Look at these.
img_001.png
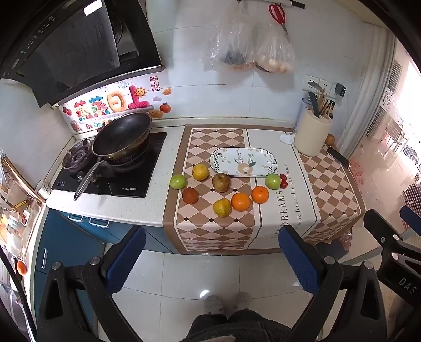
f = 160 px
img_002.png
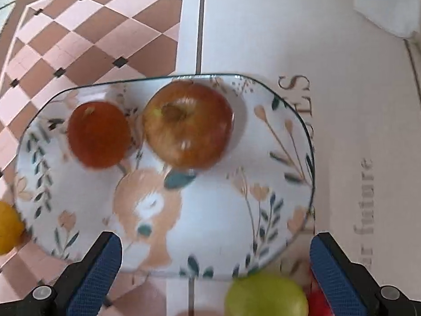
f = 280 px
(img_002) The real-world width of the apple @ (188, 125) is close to 61 mm.
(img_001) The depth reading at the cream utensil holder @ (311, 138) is 613 mm.
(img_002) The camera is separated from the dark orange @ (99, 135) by 193 mm.
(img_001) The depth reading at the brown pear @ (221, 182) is 547 mm.
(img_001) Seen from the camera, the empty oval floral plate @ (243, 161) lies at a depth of 661 mm.
